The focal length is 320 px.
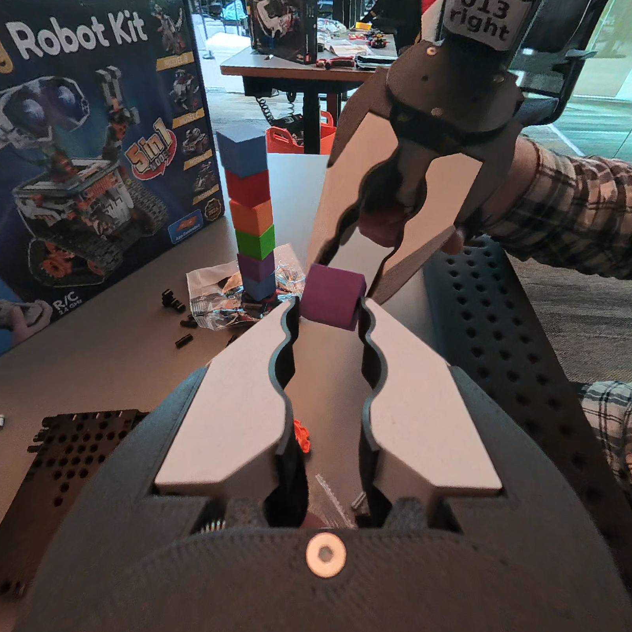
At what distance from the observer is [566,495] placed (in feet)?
0.187

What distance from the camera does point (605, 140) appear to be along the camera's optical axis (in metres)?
2.629

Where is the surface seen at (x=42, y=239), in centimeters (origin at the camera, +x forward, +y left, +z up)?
(29.1, 23.6, 6.4)

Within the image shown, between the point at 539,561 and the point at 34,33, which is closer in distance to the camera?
the point at 539,561

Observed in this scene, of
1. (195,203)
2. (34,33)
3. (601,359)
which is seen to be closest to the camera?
(34,33)

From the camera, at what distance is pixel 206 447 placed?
0.069 meters

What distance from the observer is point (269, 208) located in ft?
0.921

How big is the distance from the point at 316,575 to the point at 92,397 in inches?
11.50

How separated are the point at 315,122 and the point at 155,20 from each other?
4.669ft

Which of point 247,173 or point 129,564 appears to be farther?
point 247,173

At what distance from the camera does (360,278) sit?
14.3 cm

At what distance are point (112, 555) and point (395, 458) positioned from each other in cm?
5.3

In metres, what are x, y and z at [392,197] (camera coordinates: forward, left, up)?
(0.209, -0.051, 0.076)

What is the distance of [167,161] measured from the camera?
1.176ft

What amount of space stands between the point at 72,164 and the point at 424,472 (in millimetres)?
357

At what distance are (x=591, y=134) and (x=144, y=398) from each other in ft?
12.757

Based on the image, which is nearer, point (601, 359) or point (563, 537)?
point (563, 537)

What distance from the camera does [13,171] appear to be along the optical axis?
0.845ft

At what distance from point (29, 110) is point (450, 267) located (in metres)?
0.381

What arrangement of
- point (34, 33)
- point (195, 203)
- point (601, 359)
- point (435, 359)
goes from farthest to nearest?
point (601, 359)
point (195, 203)
point (34, 33)
point (435, 359)

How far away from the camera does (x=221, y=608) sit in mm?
42

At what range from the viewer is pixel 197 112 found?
0.366 m

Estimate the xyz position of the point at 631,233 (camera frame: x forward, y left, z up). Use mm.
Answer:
(307, -315, 81)
